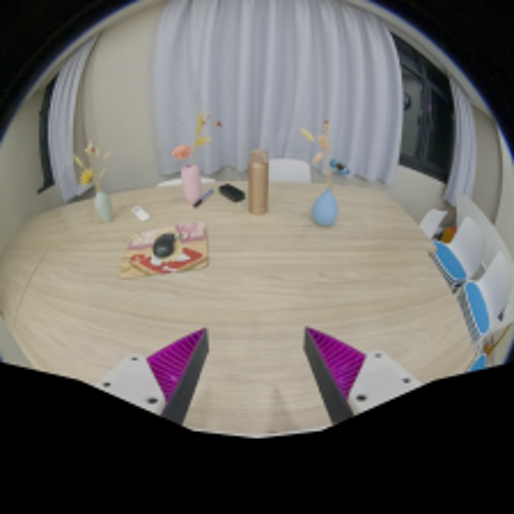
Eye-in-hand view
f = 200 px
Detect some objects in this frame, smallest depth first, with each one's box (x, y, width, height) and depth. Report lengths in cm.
small white object: [96, 353, 69, 62], 6.9 cm
small white object: [349, 351, 73, 62], 6.9 cm
black computer mouse: [154, 234, 23, 25], 48.5 cm
patterned mouse pad: [119, 223, 90, 55], 51.3 cm
brown bottle: [248, 149, 20, 67], 55.5 cm
green vase: [94, 190, 18, 33], 56.9 cm
blue vase: [312, 188, 25, 39], 58.0 cm
pink vase: [181, 165, 21, 39], 64.0 cm
small white object: [131, 207, 18, 13], 66.9 cm
black case: [218, 184, 28, 18], 73.6 cm
white chair: [268, 158, 44, 26], 119.1 cm

